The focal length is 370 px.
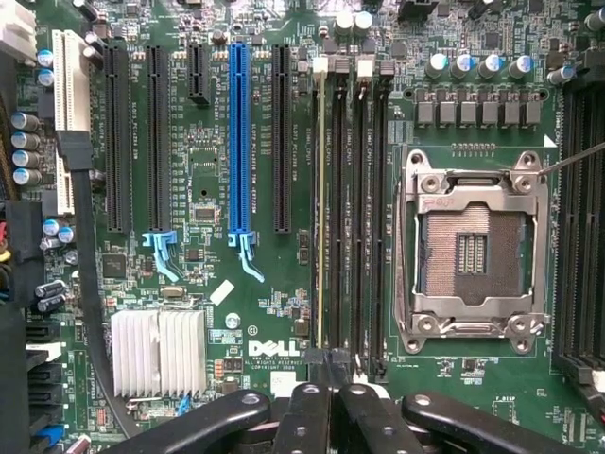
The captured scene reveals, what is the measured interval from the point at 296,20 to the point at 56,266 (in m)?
0.175

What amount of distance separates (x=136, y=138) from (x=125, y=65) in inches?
1.40

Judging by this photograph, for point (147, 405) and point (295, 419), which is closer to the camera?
point (295, 419)

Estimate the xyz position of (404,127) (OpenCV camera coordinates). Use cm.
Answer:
(5.1, -5.2, 18.4)

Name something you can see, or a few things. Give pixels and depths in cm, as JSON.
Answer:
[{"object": "square metal CPU socket", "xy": [472, 250], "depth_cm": 18.5}]

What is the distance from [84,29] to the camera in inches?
7.25

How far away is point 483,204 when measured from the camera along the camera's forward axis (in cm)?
18.3

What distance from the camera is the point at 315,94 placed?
0.581ft

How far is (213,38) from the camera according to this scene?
181mm

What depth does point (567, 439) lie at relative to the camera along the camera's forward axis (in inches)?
7.60

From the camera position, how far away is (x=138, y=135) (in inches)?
7.36

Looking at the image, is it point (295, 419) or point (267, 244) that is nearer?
point (295, 419)

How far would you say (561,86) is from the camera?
0.599 ft

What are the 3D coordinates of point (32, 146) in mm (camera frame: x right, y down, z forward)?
(-135, -43, 185)

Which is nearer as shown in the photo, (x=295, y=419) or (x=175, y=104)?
(x=295, y=419)

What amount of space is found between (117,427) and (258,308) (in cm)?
10.0

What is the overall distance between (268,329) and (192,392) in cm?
5.0

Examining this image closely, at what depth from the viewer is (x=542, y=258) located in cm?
18.6
